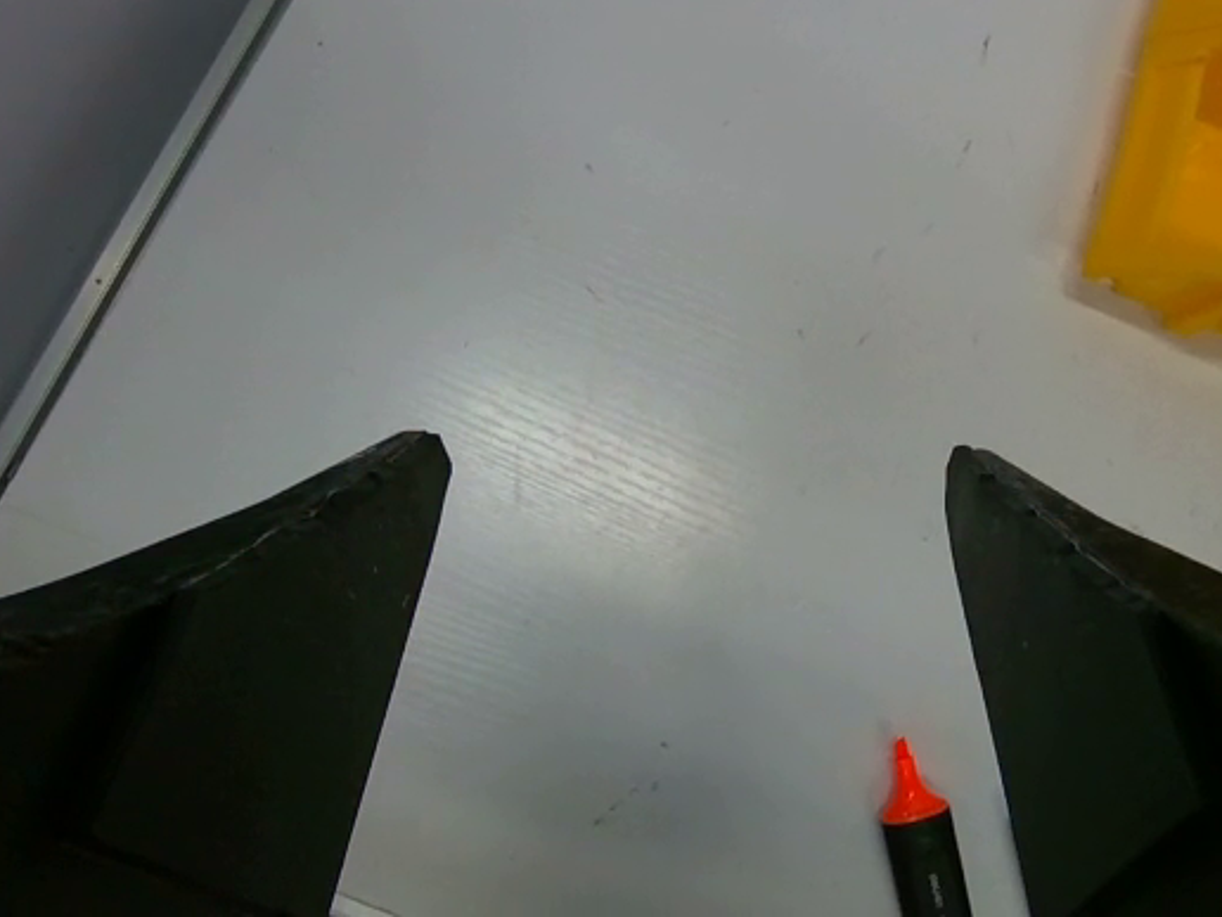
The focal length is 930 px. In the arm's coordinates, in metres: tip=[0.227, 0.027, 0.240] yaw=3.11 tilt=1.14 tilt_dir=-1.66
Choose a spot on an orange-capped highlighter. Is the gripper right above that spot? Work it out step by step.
Orange-capped highlighter: at (920, 821)
Going straight down, the gripper lands at: (640, 541)
Offset right in the image ≈ 0.106 m
Offset up in the image ≈ -0.104 m
Image right, in the arm's axes = (cos(yaw), sin(yaw)) = (cos(3.11), sin(3.11)) = (-1.000, 0.032)
Image up, in the arm's axes = (-sin(yaw), cos(yaw)) = (-0.032, -1.000)
Move = offset right × image right + offset up × image up = 0.106 × (-1.000, 0.032) + (-0.104) × (-0.032, -1.000) = (-0.103, 0.107) m
Goal = tip + move = (0.227, 0.027) + (-0.103, 0.107) = (0.124, 0.134) m
Length of the move = √((-0.103)² + 0.107²) = 0.149 m
Lined up (within 0.02 m)? 0.149 ≥ 0.02, so no
